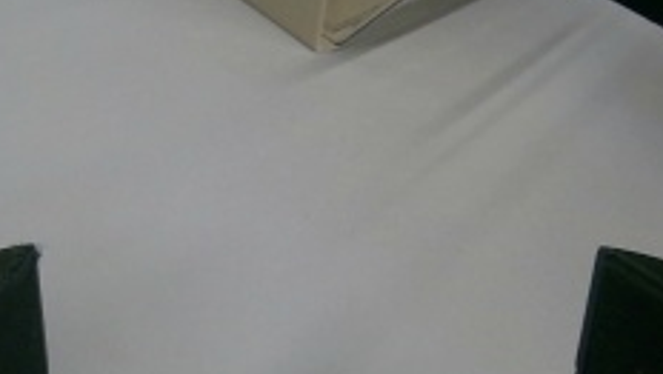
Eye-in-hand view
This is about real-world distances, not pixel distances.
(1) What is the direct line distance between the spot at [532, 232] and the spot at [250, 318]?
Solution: 156 mm
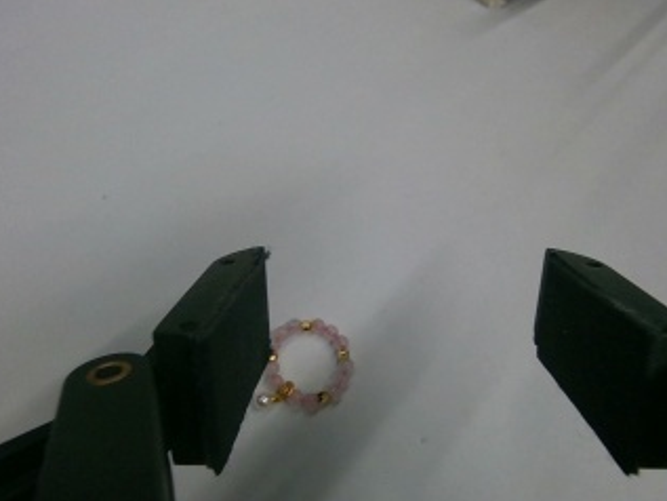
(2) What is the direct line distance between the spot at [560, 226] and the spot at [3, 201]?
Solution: 212 mm
